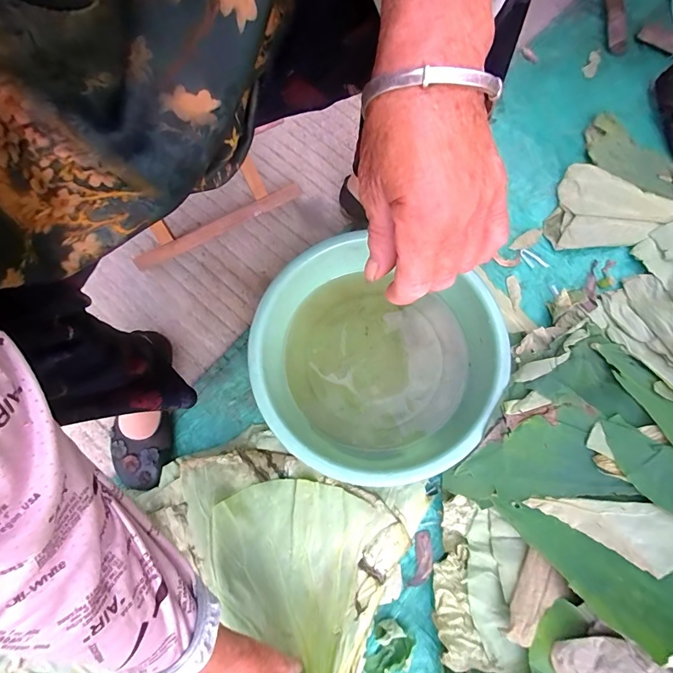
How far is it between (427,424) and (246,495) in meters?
0.275

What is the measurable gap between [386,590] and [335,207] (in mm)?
608

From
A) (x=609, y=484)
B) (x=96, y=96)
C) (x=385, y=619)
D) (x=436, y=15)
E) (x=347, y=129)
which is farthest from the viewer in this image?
(x=347, y=129)

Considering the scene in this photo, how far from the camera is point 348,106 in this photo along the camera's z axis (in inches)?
28.56

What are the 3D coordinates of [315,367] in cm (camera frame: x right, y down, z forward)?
(-3.3, 5.0, 59.7)

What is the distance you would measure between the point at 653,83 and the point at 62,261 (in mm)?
1004

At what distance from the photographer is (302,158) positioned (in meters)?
0.707

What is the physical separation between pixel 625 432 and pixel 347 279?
0.437 meters

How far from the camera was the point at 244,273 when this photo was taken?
65.6cm

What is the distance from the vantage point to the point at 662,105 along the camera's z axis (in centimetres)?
68.7

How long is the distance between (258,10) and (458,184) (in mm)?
154

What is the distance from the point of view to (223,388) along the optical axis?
1.938 feet

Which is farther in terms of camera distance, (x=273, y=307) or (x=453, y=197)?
(x=273, y=307)

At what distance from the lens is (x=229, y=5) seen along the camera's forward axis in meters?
0.202

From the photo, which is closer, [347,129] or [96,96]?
[96,96]

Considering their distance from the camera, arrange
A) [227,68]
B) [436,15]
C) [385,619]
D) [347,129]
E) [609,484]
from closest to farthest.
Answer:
[436,15] < [227,68] < [609,484] < [385,619] < [347,129]

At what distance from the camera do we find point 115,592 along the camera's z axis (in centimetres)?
25.0

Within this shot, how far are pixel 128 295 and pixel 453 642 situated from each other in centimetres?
70.3

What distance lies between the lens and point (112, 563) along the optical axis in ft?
0.830

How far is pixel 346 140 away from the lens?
2.326 ft

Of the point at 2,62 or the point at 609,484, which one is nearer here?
the point at 2,62

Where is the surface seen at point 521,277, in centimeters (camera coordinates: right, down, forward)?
(31.1, -9.9, 63.2)

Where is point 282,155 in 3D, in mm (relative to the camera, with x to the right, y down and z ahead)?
(-101, -341, 710)
